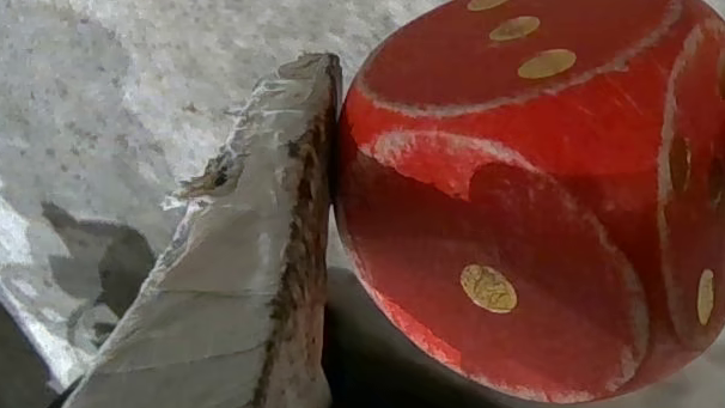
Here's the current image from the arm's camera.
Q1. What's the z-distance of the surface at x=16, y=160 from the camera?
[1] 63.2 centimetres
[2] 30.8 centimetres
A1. 1

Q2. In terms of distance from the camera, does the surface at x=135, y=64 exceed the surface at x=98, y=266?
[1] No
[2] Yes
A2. 1

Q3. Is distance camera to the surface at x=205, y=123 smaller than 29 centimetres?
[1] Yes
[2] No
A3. 2

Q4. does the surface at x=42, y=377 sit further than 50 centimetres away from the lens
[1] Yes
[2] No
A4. 1

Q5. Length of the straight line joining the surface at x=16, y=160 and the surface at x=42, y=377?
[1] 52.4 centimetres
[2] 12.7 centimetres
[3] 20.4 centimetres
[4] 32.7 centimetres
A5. 4

